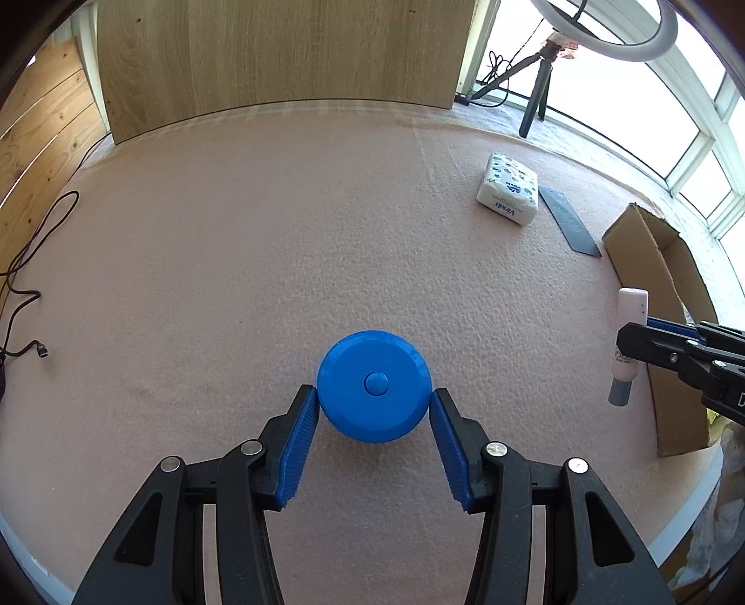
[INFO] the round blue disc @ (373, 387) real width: 1.9 in.
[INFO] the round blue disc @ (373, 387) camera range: 4.6 in.
